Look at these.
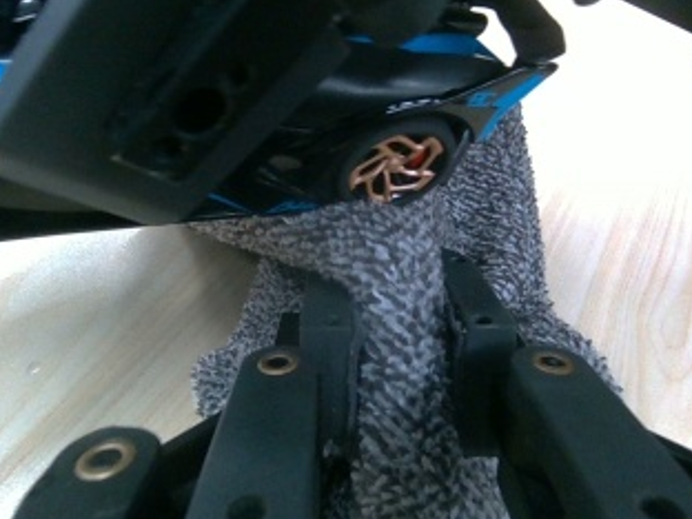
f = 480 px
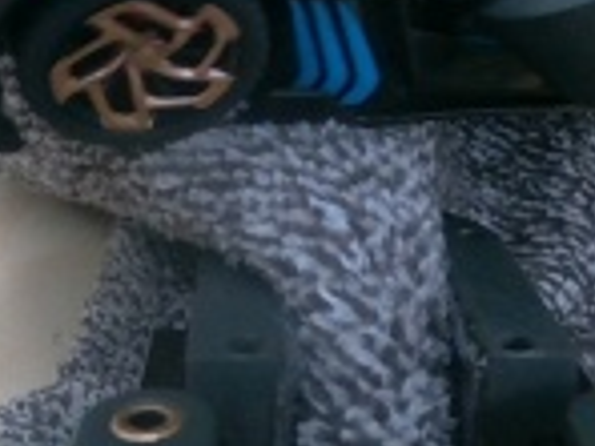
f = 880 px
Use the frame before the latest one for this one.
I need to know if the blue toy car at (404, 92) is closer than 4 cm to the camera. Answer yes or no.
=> no
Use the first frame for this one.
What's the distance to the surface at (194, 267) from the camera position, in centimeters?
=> 15.7 cm
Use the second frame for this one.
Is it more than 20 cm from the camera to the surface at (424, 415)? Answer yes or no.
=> no
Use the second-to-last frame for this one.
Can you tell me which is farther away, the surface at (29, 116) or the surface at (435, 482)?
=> the surface at (435, 482)
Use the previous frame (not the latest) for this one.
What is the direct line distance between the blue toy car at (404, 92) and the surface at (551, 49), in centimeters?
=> 2.5 cm
